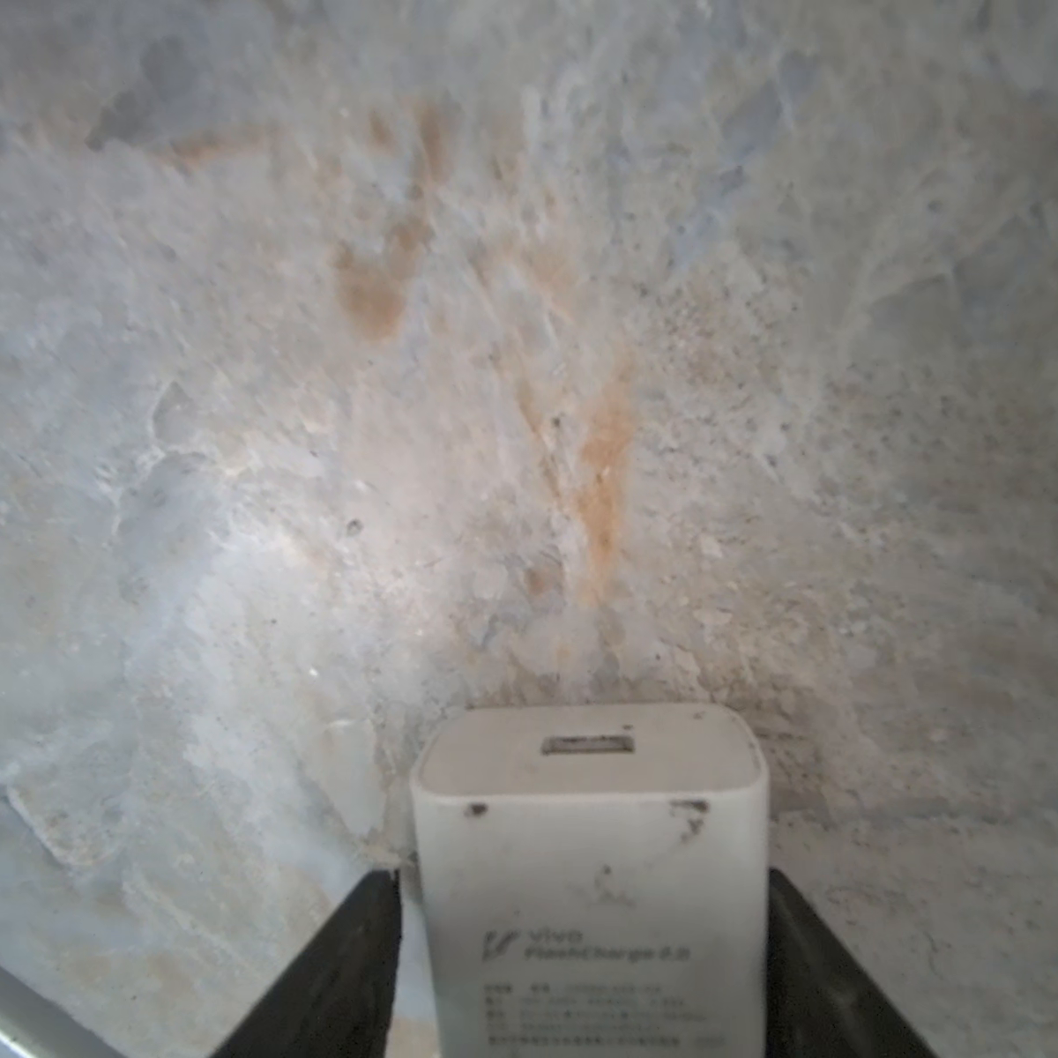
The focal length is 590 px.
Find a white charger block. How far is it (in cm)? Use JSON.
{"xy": [588, 870], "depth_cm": 7.4}
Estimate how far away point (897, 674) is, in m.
0.09
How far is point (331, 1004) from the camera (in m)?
0.07
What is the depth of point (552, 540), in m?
0.09
